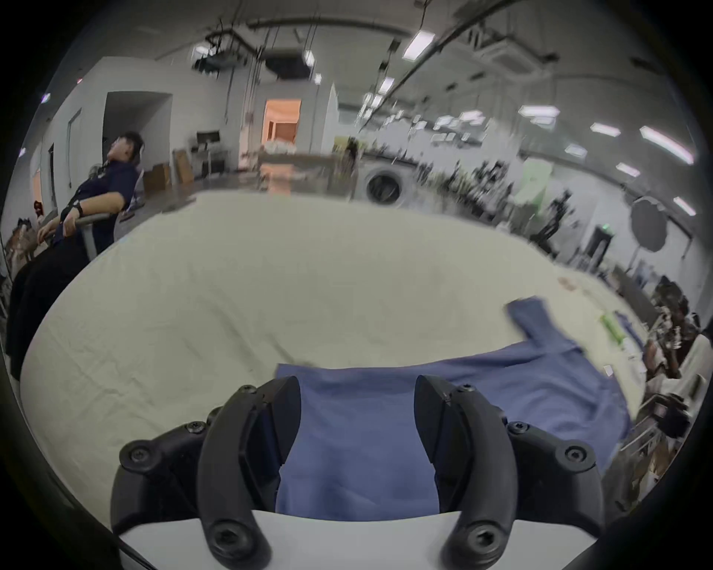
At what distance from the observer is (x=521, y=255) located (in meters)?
0.807

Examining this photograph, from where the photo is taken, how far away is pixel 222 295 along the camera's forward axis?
29.7 centimetres

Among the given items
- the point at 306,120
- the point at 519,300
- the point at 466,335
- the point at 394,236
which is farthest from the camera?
the point at 306,120

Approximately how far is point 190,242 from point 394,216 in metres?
0.726

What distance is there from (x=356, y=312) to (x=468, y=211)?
555.0 cm

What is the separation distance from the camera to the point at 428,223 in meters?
0.838

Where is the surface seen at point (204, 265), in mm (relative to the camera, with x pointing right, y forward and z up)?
(-305, 348, 39)

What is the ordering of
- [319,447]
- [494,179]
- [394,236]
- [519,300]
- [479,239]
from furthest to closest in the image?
[494,179]
[479,239]
[394,236]
[519,300]
[319,447]

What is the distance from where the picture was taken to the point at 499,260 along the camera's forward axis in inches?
25.84

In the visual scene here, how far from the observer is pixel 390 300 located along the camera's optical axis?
1.210ft

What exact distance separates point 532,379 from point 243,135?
731.9cm

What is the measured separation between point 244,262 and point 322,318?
0.211 metres

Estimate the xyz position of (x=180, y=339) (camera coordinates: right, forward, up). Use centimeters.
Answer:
(-24.0, 21.3, -7.4)

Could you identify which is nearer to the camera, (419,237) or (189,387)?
(189,387)

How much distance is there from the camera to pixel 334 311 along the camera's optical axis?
1.054ft

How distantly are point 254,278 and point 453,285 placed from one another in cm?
41.8

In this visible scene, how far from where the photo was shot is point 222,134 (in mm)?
4255

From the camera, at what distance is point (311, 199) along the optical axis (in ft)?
2.751

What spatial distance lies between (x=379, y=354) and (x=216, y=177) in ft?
19.978

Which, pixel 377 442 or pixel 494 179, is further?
pixel 494 179

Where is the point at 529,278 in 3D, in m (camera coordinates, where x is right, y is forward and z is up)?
(0.621, 0.591, 0.025)

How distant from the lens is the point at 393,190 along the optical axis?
2.053 m

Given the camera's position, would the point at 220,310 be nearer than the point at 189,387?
No
